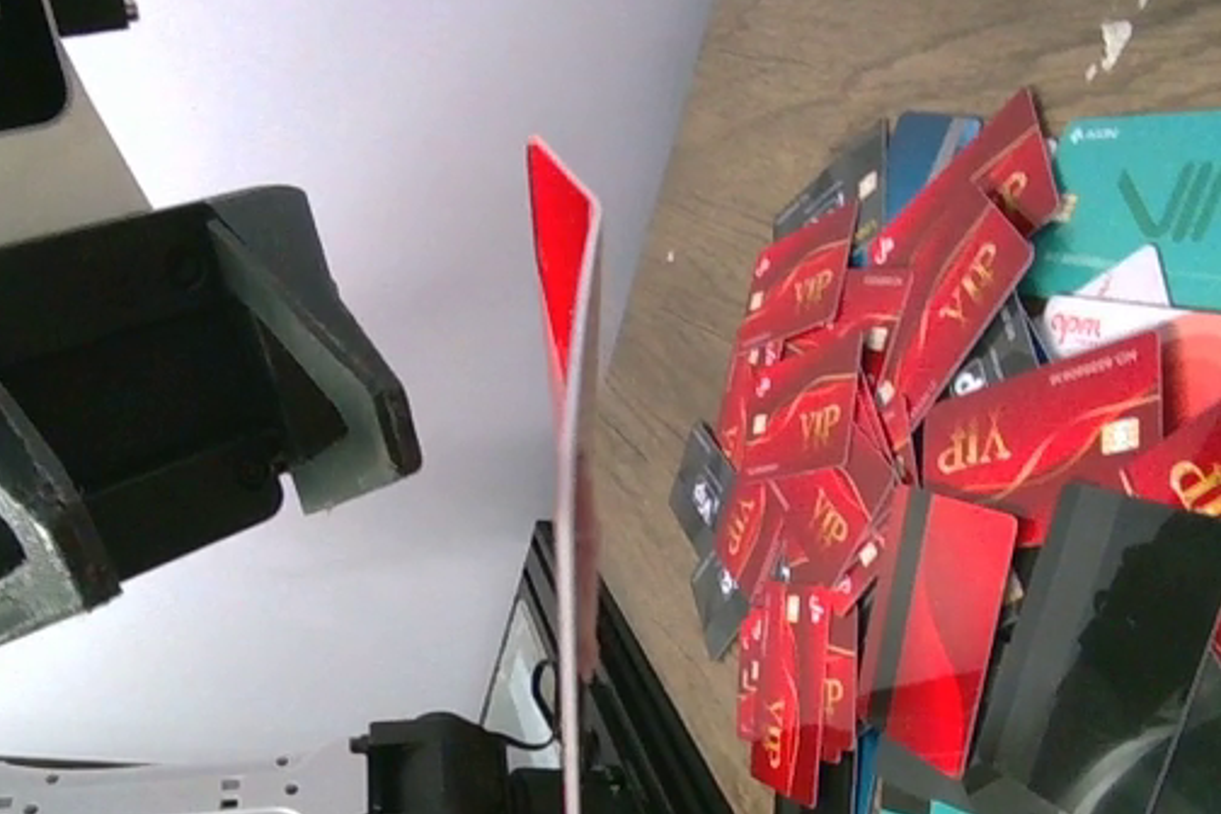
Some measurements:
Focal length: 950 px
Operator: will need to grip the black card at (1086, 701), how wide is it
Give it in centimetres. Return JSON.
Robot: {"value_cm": 5.0}
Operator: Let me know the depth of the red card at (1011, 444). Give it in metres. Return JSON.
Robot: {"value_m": 0.289}
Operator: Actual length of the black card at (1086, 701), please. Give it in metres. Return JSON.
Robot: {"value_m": 0.085}
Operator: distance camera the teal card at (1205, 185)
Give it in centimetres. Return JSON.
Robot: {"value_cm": 24.8}
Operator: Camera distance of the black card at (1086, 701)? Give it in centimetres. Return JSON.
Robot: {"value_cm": 25.2}
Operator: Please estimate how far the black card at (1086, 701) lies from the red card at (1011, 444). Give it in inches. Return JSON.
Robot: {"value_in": 3.2}
